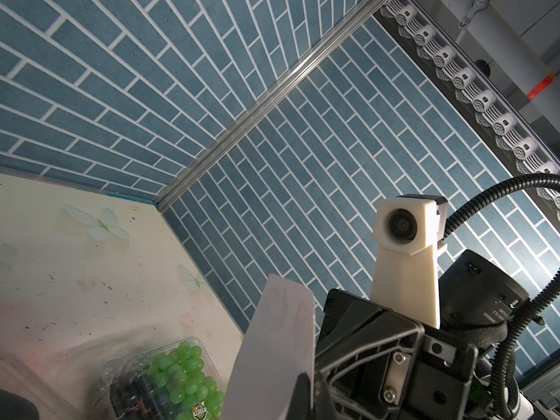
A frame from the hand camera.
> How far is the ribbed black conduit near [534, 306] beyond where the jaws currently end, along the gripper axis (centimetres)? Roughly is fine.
8
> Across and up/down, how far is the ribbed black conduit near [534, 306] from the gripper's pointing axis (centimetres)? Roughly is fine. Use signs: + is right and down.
[+17, +4]
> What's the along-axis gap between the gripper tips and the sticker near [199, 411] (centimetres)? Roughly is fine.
13
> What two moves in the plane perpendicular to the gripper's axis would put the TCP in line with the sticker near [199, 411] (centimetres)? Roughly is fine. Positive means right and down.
[-14, +25]
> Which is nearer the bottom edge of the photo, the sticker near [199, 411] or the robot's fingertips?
the sticker near [199, 411]
